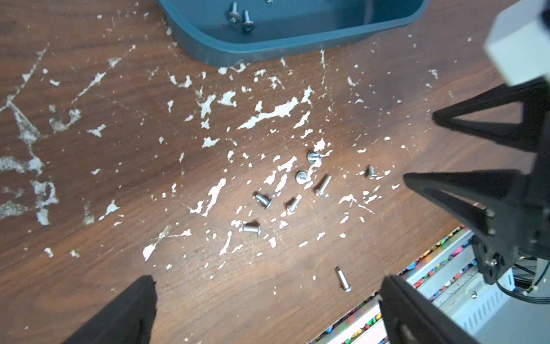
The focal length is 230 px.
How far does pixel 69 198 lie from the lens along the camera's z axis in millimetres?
167

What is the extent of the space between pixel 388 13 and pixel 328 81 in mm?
90

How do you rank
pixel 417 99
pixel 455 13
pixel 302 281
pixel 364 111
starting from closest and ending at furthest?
pixel 302 281
pixel 364 111
pixel 417 99
pixel 455 13

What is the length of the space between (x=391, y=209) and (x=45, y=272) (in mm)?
329

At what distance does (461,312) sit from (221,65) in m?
0.42

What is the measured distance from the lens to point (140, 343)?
0.09 meters

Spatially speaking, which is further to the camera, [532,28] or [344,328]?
[344,328]

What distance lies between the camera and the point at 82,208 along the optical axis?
17.1cm

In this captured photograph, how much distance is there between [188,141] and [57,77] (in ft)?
0.33

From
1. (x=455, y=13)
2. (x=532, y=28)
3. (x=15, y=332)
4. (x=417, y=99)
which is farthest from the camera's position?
(x=455, y=13)

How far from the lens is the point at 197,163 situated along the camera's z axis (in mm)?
201

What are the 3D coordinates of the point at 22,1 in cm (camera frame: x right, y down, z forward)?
(-17.8, -11.2, 14.9)

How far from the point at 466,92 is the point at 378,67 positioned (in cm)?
16.3

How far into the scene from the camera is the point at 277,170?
230 millimetres

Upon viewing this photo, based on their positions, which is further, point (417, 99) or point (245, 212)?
point (417, 99)

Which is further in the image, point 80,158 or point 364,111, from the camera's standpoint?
point 364,111

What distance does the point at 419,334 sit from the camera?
0.258ft

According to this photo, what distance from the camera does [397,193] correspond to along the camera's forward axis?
0.962ft

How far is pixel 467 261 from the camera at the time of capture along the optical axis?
13.72 inches

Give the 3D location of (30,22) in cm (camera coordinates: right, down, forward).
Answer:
(-17.4, -9.9, 15.2)

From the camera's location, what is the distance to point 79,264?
17.2 cm

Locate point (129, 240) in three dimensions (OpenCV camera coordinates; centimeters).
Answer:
(-11.6, 5.1, 18.4)

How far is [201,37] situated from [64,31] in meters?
0.12
